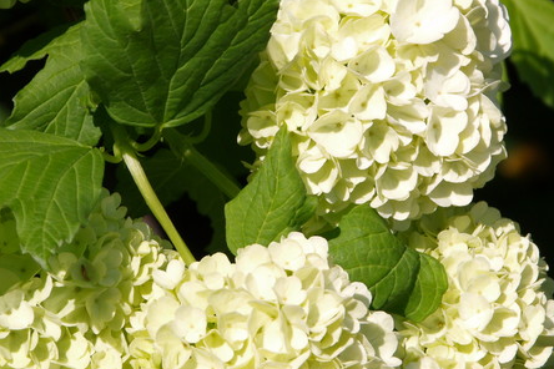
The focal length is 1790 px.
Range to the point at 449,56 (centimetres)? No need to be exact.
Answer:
Approximately 38 cm
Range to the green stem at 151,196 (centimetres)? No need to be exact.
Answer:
Approximately 38 cm
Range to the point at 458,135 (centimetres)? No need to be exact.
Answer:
Approximately 37 cm
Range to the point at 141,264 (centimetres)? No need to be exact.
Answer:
Approximately 37 cm
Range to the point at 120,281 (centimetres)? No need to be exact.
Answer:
Approximately 37 cm
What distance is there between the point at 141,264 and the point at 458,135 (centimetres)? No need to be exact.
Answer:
Approximately 7 cm
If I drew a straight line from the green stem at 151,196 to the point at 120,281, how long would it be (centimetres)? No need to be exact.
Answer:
Approximately 2 cm
